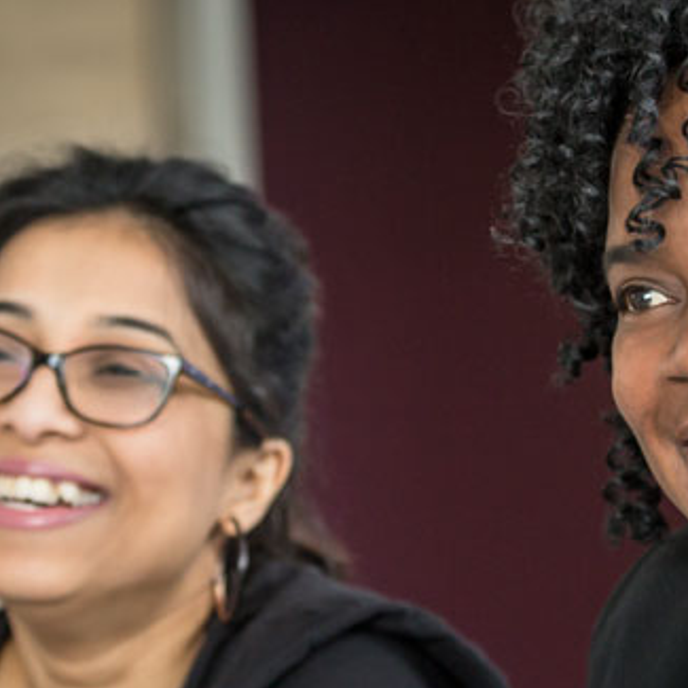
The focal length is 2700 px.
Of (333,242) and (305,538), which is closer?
(305,538)

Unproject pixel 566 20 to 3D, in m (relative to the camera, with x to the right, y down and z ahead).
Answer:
(0.15, -0.21, 1.78)

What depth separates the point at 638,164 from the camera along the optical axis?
167 cm

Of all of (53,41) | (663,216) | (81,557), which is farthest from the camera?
(53,41)

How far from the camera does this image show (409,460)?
5.86 meters

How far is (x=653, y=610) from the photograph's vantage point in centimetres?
183

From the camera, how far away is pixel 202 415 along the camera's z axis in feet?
7.94

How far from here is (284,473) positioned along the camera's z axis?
2.50 metres

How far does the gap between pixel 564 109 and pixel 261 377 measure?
756mm

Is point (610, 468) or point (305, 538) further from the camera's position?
point (305, 538)

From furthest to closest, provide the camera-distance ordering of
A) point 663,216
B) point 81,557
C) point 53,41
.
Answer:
point 53,41
point 81,557
point 663,216

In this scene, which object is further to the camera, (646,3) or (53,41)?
(53,41)

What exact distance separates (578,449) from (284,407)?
344cm

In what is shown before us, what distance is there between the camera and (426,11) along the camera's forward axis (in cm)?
572

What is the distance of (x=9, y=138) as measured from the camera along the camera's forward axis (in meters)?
5.43

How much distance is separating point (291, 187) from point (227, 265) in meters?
3.23

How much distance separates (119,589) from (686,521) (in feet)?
2.19

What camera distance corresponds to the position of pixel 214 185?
99.9 inches

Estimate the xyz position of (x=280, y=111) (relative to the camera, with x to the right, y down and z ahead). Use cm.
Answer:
(-13, -48, 566)

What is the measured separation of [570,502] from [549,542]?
10 cm

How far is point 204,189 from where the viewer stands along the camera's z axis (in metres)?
2.52

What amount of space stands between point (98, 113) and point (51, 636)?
319cm

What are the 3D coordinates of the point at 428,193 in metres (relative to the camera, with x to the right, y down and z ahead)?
(0.18, -0.33, 5.91)
